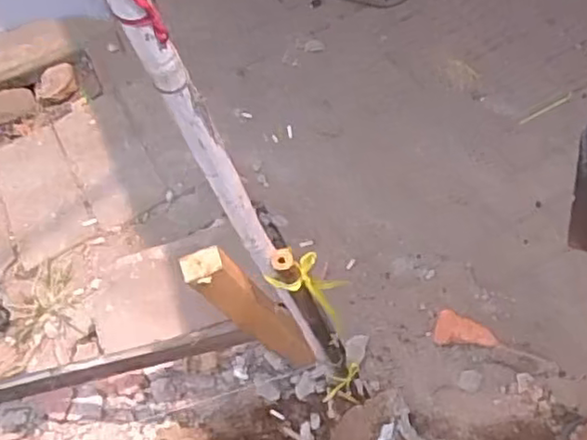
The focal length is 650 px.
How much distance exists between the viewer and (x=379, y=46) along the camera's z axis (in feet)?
5.368

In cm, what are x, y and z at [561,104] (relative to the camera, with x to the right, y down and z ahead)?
(63.2, -27.3, 151.3)

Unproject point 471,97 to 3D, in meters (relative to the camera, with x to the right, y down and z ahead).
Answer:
(0.434, -0.298, 1.578)

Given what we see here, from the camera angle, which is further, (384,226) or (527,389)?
(384,226)

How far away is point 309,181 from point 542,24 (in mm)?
726

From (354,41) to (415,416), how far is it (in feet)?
3.079

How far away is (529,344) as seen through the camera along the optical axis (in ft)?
4.102

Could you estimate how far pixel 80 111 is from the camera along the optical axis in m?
1.737

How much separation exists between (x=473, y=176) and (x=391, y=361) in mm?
473

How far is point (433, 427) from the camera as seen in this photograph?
1225 mm

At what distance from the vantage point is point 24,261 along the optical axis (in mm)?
1539

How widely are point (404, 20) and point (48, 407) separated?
1.222m

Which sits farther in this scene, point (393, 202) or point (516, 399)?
point (393, 202)

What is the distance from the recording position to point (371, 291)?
1361mm

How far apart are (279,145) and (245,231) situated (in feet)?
3.050

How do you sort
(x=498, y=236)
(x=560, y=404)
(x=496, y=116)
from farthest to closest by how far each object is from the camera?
(x=496, y=116) > (x=498, y=236) > (x=560, y=404)

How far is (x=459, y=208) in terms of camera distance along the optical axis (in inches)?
56.56

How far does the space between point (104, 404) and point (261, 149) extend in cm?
66.5

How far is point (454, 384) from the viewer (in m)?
1.266

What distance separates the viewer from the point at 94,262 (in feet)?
4.976

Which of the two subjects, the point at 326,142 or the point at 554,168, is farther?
the point at 326,142

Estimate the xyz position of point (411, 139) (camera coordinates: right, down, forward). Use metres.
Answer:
(0.284, -0.193, 1.558)

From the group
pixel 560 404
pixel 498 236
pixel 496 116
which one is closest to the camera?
pixel 560 404
